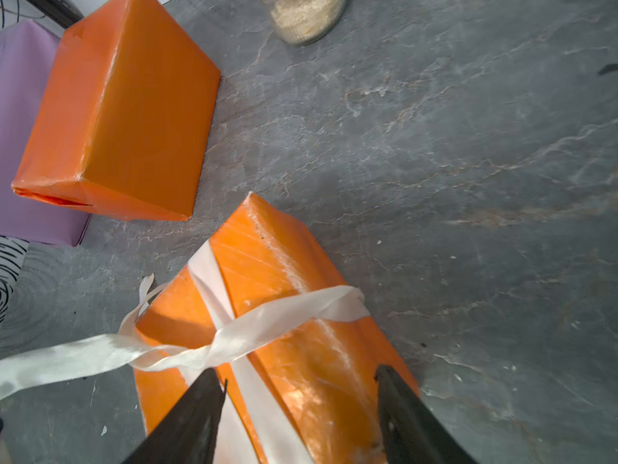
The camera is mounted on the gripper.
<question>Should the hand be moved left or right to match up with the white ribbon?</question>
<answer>For the white ribbon, it's left.</answer>
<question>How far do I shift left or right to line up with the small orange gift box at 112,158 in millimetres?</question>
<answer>Should be 155 mm left.</answer>
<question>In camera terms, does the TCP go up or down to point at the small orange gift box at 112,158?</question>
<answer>Up.</answer>
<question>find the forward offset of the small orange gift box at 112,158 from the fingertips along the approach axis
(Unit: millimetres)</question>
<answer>About 153 mm, forward only.</answer>
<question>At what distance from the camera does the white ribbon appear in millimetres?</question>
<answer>It's about 142 mm away.</answer>
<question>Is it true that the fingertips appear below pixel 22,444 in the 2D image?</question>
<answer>No.</answer>
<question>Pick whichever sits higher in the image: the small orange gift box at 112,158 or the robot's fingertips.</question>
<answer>In the image, the small orange gift box at 112,158 appears higher than the robot's fingertips.</answer>
